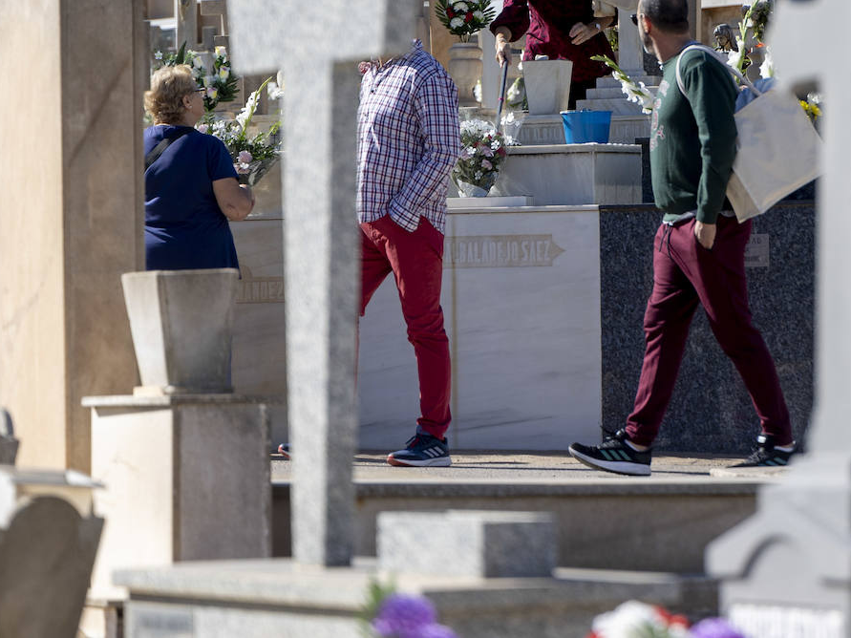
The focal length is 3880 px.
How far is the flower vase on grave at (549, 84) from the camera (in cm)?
1900.0
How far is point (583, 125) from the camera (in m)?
17.766
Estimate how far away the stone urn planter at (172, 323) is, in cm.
921.1
